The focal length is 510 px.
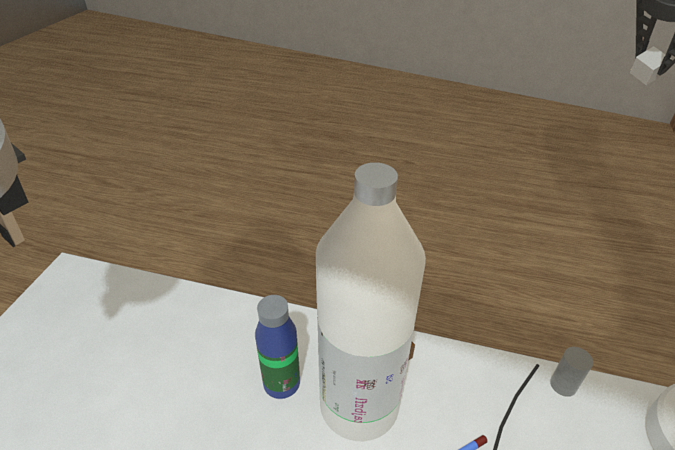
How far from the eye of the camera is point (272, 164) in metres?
2.340

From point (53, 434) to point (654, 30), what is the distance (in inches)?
112.81

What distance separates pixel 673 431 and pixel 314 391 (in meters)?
0.366

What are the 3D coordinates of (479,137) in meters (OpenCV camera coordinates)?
(0.710, -0.439, 2.532)

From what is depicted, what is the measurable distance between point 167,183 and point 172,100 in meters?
0.773

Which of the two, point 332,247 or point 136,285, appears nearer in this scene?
point 332,247

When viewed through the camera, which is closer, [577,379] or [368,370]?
[368,370]

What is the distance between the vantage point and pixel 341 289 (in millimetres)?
378

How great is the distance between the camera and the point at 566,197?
2.175 meters

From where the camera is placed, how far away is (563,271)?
1.854 meters

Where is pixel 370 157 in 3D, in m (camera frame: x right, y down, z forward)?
(0.155, -0.318, 2.389)

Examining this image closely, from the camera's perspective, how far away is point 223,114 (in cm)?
268.1

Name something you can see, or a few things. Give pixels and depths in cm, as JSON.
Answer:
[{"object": "cylinder", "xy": [571, 371], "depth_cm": 54.0}]

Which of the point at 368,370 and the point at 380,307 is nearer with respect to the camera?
the point at 380,307

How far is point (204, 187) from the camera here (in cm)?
220.9

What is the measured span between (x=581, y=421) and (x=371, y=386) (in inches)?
10.16

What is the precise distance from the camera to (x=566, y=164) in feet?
7.756

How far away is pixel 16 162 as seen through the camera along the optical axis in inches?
12.33
